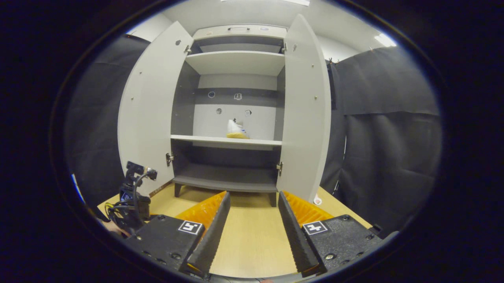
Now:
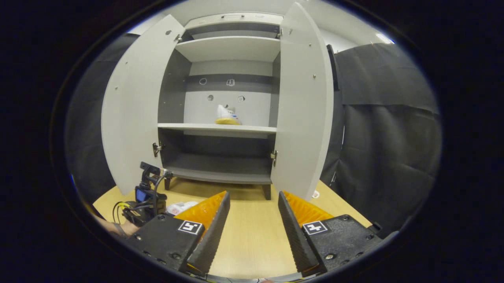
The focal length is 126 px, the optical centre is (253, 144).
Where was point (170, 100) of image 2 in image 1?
[181, 113]
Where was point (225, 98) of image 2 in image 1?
[232, 112]
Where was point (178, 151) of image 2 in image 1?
[188, 161]
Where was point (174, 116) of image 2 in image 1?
[185, 128]
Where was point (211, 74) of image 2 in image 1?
[219, 88]
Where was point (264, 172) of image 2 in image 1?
[270, 182]
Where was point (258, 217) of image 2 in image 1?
[265, 223]
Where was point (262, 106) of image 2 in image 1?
[268, 120]
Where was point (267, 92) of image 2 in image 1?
[272, 106]
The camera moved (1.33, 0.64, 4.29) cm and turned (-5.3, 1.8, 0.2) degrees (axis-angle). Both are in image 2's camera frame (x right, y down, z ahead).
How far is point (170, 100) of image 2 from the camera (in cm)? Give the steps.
In image 1: (181, 113)
Lens distortion: too large to triangulate
Depth ≈ 45.6 cm
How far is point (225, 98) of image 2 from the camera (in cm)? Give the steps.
In image 1: (232, 112)
Lens distortion: too large to triangulate
Depth ≈ 63.3 cm
